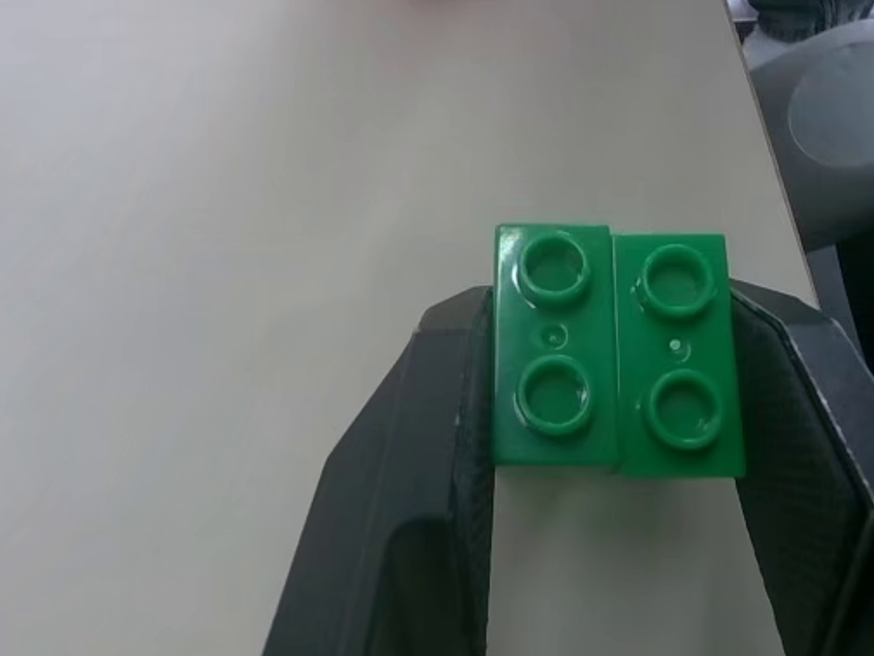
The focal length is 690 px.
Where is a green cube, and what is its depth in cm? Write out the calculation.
Position in the image: (552, 288)
Edge pixels: (555, 225), (555, 464)
Span in pixels = 464 - 225 = 239 px
True span: about 3.1 cm
Distance from the camera = focal length * true span / span in pixels = 690 * 3.1 / 239 = 8.9 cm
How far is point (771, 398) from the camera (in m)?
0.078
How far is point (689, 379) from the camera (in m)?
0.083
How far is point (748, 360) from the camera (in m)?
0.084
